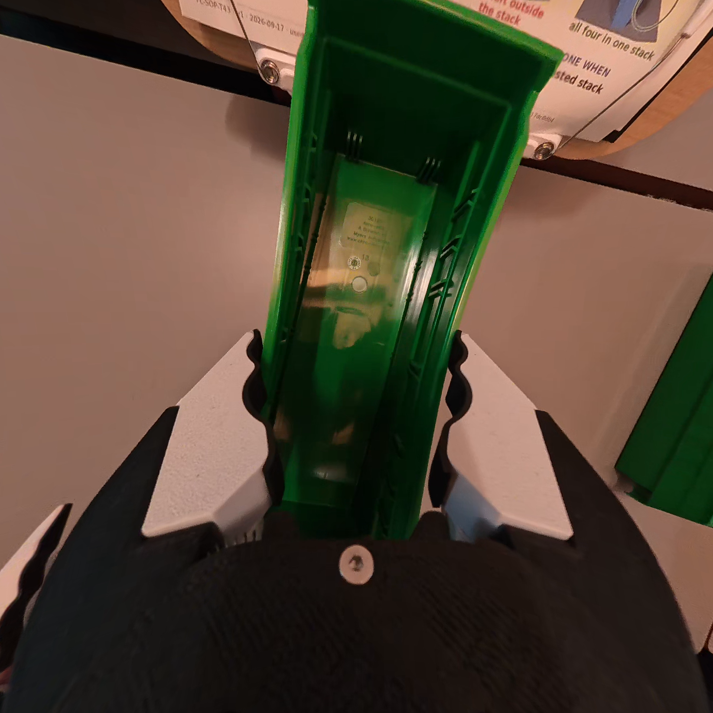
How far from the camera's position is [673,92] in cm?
18.5

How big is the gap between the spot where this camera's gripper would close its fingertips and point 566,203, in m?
0.32

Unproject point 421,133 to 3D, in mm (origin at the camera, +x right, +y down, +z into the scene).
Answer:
(38, -131, 175)

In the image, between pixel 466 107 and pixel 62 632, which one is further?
pixel 466 107

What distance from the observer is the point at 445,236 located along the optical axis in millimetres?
178

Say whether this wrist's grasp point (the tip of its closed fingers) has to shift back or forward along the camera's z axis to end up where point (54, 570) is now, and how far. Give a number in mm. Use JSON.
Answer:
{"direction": "back", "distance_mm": 101}

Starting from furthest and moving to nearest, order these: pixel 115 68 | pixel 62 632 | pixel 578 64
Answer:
pixel 115 68
pixel 578 64
pixel 62 632

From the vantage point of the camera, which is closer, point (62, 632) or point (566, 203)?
point (62, 632)

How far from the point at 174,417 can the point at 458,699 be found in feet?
0.27

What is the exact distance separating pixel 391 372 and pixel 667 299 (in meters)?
0.36

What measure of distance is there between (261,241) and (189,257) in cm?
7.1

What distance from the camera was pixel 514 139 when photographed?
0.13 m

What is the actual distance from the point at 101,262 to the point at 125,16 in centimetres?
21.3

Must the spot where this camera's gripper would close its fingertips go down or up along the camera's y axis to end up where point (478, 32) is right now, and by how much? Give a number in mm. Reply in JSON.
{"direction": "up", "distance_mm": 113}

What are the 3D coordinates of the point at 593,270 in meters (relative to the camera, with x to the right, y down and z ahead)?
(0.264, -0.096, 0.333)

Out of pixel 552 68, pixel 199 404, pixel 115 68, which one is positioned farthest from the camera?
pixel 115 68

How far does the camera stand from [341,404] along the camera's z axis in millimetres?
227

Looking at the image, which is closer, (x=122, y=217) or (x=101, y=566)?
(x=101, y=566)

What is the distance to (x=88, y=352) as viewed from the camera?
301 mm

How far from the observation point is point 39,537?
0.19 m

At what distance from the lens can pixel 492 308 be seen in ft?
1.08

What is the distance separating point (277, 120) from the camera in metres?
0.28

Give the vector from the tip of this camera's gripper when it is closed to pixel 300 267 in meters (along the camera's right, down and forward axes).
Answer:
(-0.031, -0.035, 0.014)

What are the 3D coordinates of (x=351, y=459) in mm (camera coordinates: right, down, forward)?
(-4, 80, 234)

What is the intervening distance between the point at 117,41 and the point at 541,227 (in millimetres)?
438

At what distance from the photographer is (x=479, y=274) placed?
0.32m

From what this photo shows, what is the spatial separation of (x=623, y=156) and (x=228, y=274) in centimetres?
43.2
